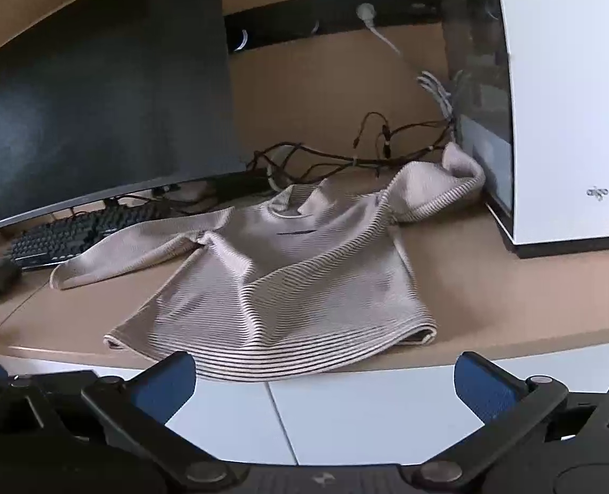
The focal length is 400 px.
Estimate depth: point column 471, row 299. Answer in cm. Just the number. 36.0
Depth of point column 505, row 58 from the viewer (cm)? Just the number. 31.8
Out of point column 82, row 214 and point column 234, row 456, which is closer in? point column 234, row 456
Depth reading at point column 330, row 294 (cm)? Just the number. 40.7
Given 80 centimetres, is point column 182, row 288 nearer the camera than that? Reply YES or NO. YES
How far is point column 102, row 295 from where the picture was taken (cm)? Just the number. 51.4
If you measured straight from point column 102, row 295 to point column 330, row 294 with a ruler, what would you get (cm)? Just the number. 33.5
